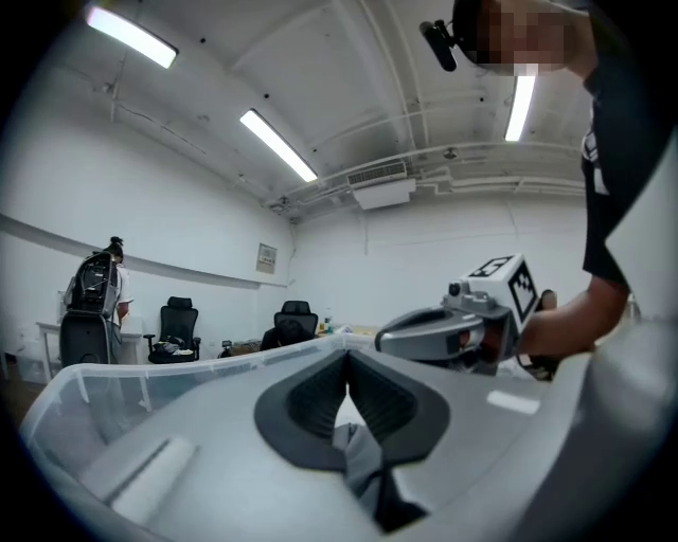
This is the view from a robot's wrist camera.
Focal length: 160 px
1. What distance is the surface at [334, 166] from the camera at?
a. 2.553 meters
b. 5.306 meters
a.
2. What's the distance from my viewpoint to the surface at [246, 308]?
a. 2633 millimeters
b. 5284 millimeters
a.
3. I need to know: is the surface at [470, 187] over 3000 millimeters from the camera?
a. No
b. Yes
a.
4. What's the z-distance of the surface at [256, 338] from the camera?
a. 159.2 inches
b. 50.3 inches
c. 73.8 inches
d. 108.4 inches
d.
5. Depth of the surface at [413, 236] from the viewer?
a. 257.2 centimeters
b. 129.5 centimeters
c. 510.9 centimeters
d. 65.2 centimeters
a.
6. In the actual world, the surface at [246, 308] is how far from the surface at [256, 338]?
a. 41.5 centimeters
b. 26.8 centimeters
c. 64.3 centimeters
c.
